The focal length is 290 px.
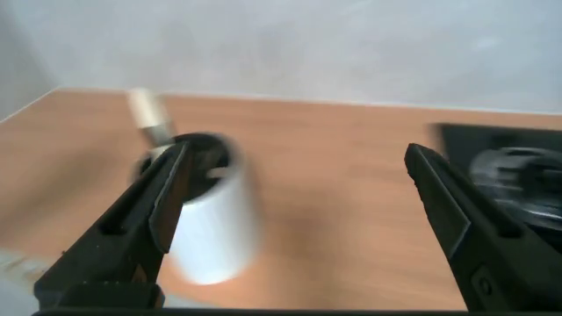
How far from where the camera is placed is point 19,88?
3.102 feet

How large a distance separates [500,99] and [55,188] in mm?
1150

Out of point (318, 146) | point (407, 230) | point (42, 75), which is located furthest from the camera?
point (42, 75)

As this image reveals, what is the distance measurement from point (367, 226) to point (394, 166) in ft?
0.602

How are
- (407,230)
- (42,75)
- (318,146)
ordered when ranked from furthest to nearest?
(42,75)
(318,146)
(407,230)

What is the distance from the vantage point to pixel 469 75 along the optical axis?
27.20 inches

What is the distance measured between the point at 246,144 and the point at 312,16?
13.98 inches

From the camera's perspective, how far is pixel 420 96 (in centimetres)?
75.6

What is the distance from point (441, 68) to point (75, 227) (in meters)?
0.919

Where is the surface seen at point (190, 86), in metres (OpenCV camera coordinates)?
(-0.288, -0.236, 0.923)

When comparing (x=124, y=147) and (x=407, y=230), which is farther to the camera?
(x=124, y=147)

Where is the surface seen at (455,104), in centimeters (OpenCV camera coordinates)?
(46.1, -14.4, 74.8)

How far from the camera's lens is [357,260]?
489 mm

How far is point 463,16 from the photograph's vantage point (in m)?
0.612

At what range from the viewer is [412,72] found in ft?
2.358

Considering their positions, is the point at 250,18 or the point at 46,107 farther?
the point at 46,107

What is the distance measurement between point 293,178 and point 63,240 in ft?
1.645

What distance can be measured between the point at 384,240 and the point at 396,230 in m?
0.033

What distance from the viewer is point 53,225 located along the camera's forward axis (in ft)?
2.059

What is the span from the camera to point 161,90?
0.962 meters

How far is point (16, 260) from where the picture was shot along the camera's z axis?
0.569 metres

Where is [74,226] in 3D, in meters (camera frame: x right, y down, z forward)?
(-0.447, 0.147, 0.616)

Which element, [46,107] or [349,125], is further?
[46,107]
